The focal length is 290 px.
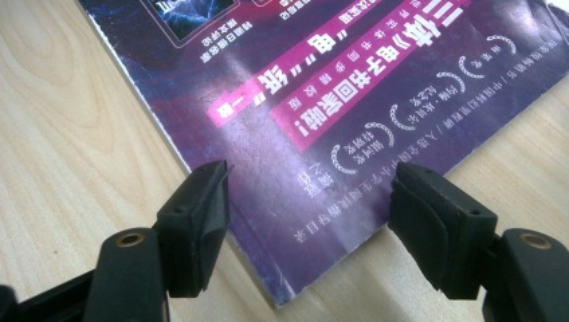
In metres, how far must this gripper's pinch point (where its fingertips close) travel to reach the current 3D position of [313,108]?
0.03

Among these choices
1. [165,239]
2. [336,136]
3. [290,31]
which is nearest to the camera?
[165,239]

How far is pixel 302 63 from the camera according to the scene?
5.33 inches

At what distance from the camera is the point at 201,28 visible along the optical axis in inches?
5.59

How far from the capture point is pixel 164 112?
0.12 metres

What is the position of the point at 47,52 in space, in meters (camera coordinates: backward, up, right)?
(-0.147, 0.055, -0.120)

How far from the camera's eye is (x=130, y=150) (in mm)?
126

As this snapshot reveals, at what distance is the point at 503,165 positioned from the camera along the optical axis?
0.12 m

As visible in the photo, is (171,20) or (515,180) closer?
(515,180)

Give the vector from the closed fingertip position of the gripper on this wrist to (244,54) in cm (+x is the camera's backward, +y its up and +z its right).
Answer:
(-2.4, 5.7, -2.7)

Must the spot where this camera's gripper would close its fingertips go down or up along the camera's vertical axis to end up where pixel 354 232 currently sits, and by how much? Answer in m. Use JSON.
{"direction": "down", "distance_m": 0.019}

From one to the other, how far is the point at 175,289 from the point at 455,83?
14.0 cm

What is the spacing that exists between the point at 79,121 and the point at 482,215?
155 millimetres

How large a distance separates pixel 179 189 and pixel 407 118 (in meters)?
0.09

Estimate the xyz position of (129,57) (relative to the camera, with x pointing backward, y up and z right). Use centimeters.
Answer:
(-13.6, 4.9, -7.3)

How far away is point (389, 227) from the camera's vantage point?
105 millimetres

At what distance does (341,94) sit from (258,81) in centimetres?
3.5

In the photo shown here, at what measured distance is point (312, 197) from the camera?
0.10 metres

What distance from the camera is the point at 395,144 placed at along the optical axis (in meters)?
0.11

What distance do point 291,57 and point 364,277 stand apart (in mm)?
100

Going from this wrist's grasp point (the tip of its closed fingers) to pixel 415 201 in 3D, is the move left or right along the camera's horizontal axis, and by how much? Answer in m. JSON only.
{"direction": "right", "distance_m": 0.027}

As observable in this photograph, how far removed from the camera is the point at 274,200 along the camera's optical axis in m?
0.10

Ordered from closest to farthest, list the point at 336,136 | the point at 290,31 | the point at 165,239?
the point at 165,239 → the point at 336,136 → the point at 290,31

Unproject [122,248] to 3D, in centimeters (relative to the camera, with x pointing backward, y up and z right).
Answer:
(-5.9, -1.8, -3.3)

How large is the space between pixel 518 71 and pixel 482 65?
0.02 m

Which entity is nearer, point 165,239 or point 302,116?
point 165,239
